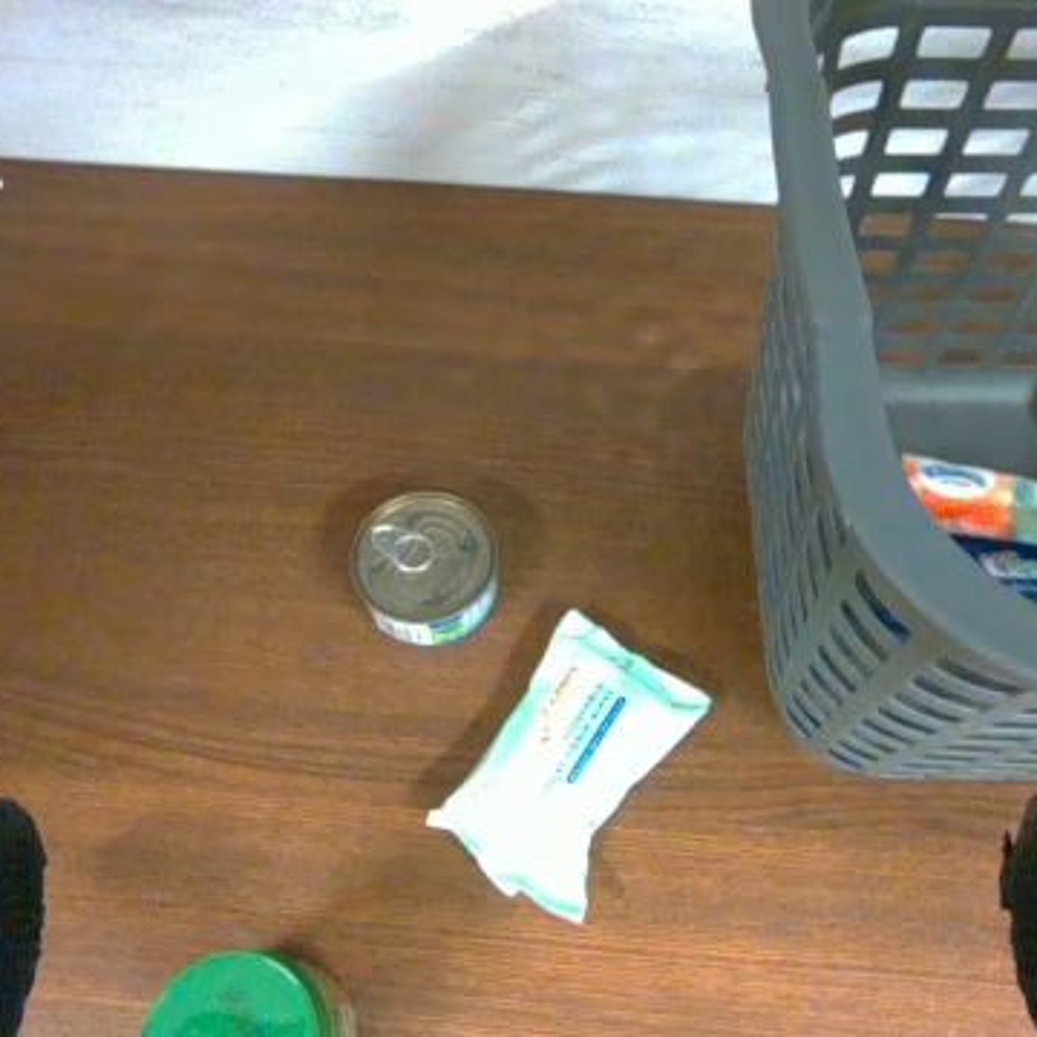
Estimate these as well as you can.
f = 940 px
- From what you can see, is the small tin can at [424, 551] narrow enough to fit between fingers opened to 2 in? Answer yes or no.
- No.
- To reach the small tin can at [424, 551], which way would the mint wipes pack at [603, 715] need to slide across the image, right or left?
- Left.
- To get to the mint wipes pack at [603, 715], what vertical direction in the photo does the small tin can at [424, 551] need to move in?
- Down.
